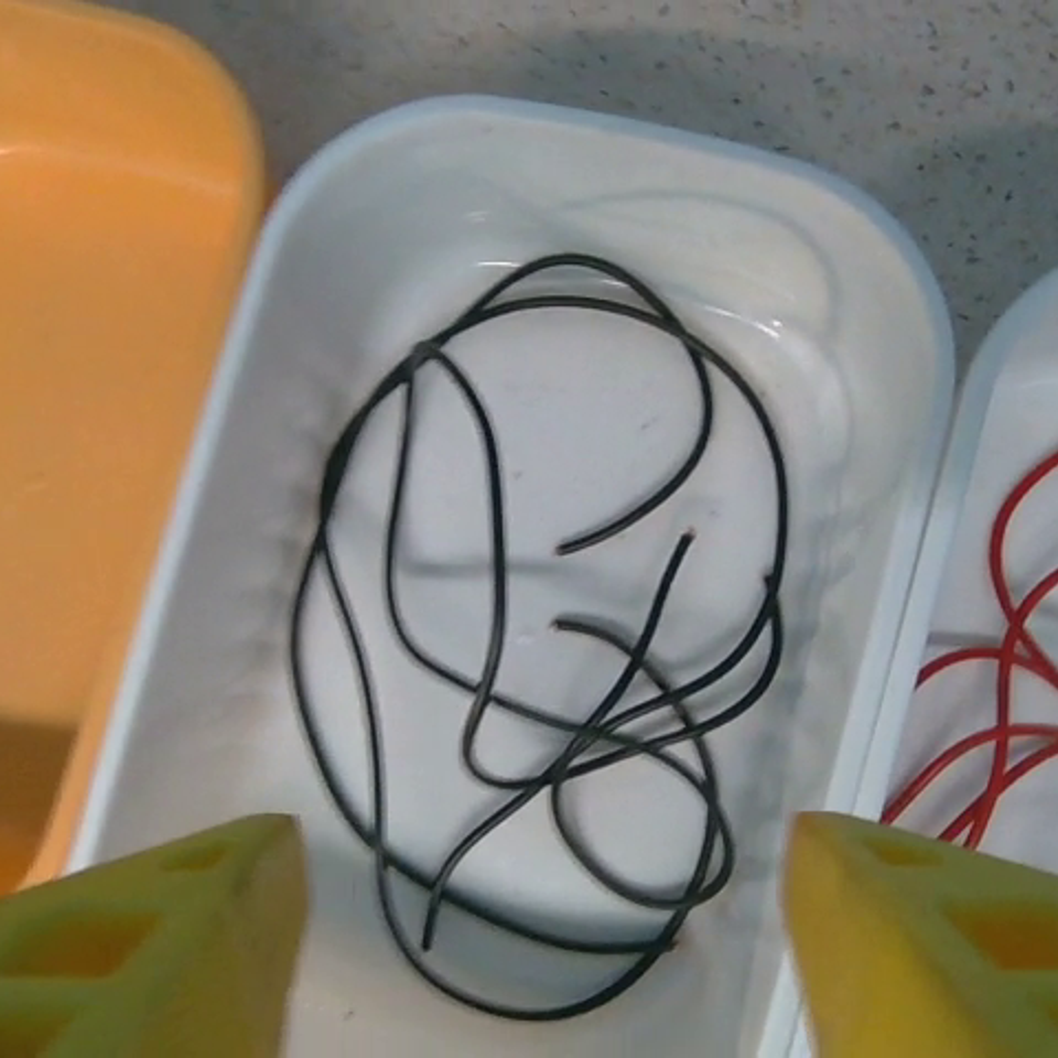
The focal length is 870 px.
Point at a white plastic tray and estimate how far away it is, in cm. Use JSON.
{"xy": [444, 192], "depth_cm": 22.7}
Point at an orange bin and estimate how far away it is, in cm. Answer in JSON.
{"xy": [40, 166], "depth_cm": 28.0}
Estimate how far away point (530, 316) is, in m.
0.261
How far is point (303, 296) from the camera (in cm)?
22.0
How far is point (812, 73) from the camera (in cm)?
26.2
